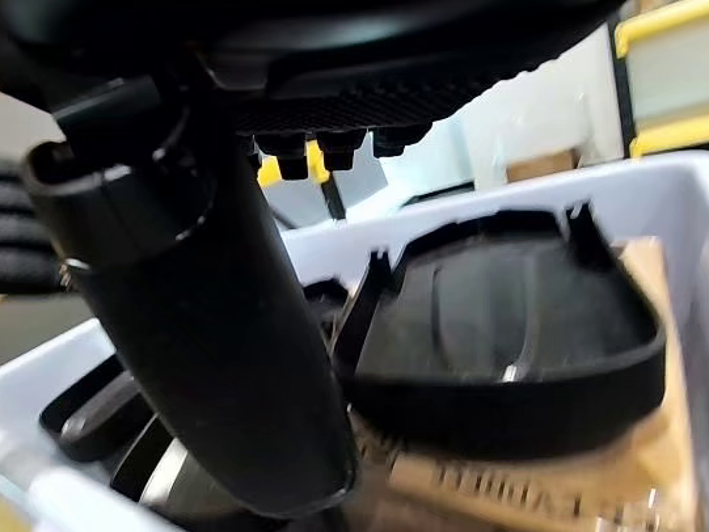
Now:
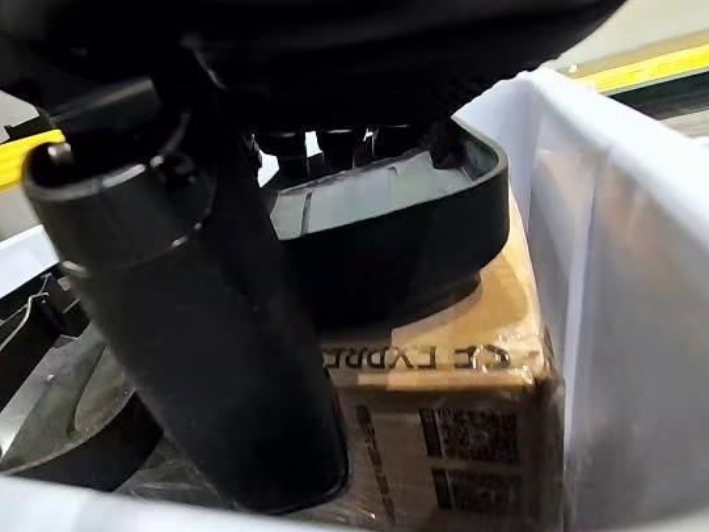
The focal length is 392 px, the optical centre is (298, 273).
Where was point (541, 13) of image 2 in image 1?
on the gripper
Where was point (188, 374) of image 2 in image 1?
on the gripper
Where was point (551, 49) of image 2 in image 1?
on the gripper
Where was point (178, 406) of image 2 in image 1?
on the gripper
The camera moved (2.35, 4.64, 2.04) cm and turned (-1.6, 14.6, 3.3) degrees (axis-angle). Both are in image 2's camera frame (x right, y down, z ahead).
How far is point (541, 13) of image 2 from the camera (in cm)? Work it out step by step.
In image 1: it moves with the camera, so can't triangulate
Depth: about 4.9 cm
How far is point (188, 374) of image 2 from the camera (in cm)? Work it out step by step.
In image 1: it moves with the camera, so can't triangulate
Depth: about 6.7 cm
